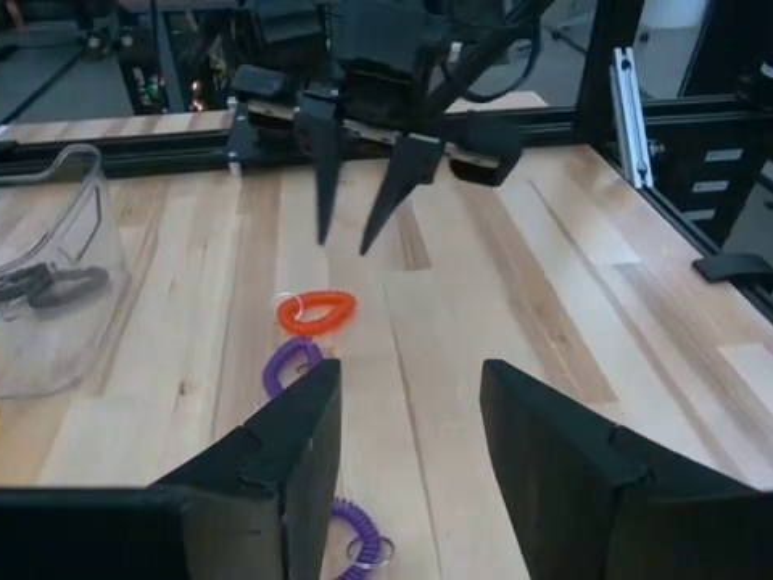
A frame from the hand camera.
In the gripper's own frame, what's the up/down move from the current aim to the purple keychain seen at (351, 514)? Tell me briefly. 15.0 centimetres down relative to the gripper axis.
For alignment with the orange keychain seen at (322, 298), what lateral step should the arm take? Tell me briefly. Looks like 4.6 centimetres to the left.
L/R offset to the purple keychain seen at (351, 514) from the tips? Answer in a sentence. My estimate is 1.9 centimetres to the left.
How far must I push the gripper forward so the fingertips line up with the orange keychain seen at (322, 298)? Answer in a sentence. I'd say 28.9 centimetres.
